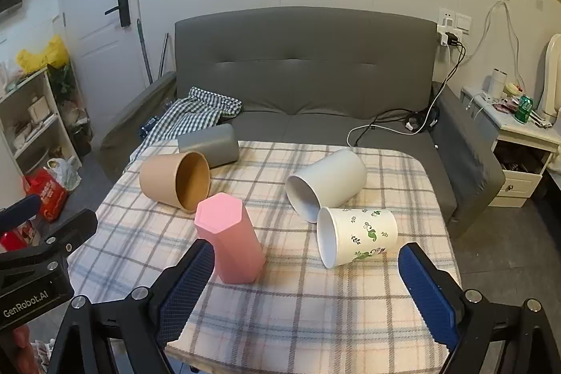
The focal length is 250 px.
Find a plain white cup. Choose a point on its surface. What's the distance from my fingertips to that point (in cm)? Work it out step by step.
Where the fingertips would meet: at (309, 242), depth ~ 12.9 cm
Plain white cup: at (328, 182), depth ~ 30.9 cm
Forward = object depth - fingertip depth = 30.9 - 12.9 = 18.0 cm
Right of the fingertips ~ 2.5 cm
Down from the fingertips ~ -2.6 cm
Total distance = sqrt(forward**2 + right**2 + down**2) = sqrt(18.0**2 + 2.5**2 + (-2.6)**2) = 18.4 cm
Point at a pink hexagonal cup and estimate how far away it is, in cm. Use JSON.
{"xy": [222, 220], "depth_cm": 21.7}
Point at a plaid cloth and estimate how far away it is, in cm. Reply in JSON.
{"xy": [310, 329], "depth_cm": 22.2}
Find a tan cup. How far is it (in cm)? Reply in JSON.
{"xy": [166, 177], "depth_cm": 29.8}
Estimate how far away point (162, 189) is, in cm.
30.3
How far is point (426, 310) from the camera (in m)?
0.08
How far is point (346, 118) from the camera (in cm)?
98.4
